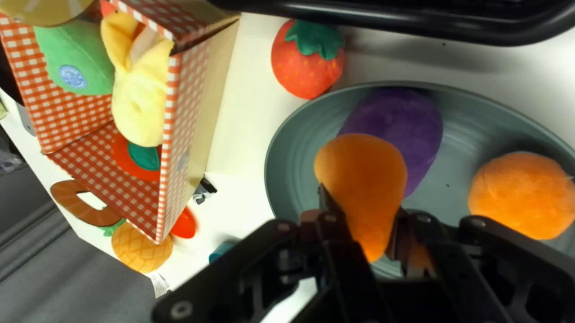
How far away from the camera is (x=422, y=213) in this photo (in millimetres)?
131

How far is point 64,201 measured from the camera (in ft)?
1.118

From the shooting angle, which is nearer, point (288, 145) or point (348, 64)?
point (348, 64)

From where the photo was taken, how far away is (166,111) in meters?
0.208

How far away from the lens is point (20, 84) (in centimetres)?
30.4

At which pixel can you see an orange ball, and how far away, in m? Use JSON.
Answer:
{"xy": [524, 195], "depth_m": 0.180}

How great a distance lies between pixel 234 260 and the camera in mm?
102

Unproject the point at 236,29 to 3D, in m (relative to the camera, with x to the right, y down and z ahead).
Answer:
(-0.042, -0.106, 0.263)

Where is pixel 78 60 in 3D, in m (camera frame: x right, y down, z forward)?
(-0.172, -0.083, 0.269)

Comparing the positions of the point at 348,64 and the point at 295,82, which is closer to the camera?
the point at 295,82

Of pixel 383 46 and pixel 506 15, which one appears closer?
pixel 506 15

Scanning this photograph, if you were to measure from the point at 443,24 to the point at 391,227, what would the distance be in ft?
0.373

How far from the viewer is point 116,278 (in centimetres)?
154.1

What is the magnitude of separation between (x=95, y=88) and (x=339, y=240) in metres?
0.278

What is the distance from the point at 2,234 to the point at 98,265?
0.617 meters

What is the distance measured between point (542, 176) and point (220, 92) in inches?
9.69

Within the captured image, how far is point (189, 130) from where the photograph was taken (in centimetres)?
26.3

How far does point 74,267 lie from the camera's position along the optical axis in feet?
5.268
